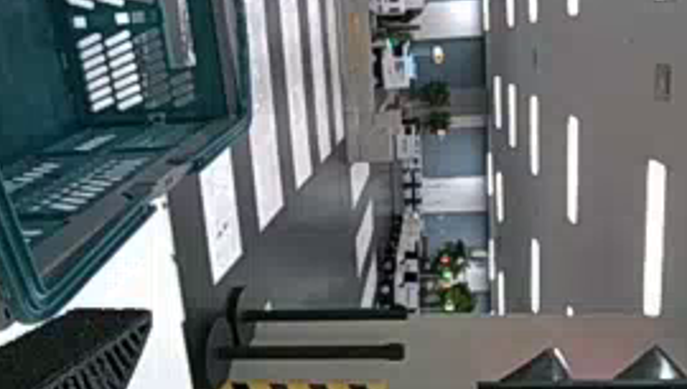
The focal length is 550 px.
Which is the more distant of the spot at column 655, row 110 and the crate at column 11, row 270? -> the spot at column 655, row 110
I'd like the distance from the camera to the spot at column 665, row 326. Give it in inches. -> 114.4 inches
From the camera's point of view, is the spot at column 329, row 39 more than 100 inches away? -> yes
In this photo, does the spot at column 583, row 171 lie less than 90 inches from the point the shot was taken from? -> no
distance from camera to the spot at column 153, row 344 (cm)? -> 62.3 centimeters
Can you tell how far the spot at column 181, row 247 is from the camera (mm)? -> 2357 millimeters
